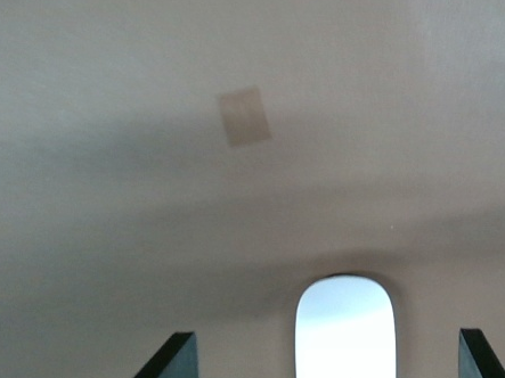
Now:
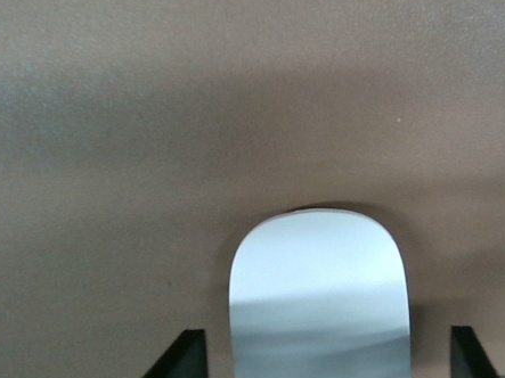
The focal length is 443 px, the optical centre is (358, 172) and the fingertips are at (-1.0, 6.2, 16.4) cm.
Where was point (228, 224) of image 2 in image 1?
[292, 282]
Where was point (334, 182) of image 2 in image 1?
[354, 258]
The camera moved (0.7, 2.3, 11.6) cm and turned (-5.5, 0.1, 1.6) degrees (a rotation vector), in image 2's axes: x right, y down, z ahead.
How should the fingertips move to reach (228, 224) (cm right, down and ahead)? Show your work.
Match in image 1: (292, 282)
Lens distortion: small
With the camera's turn undone = (292, 282) rotated by (5.5, -0.1, -1.6) degrees = (295, 240)
Parallax in x = 295 - 228 = 67 px
Pixels from centre = 295 - 358 = -63 px
Depth = (focal length * move right - pixels from centre * move ahead) / parallax = (443 * 0.7 - (-63) * 11.6) / 67 = (310.1 - (-730.8)) / 67 = 1040.9 / 67 = 15.5 cm
Right of the camera = (x - centre x) * depth / focal length = (228 - 358) * 15.5 / 443 = -4.5 cm
Down from the camera = (y - centre y) * depth / focal length = (224 - 172) * 15.5 / 443 = 1.8 cm
From the fingertips = (right, down, depth) - fingertips = (-4.5, 1.8, 15.5) - (-1.0, 6.2, 16.4) = (-3.5, -4.4, -0.9) cm
Would closing now pinch that exact spot? no
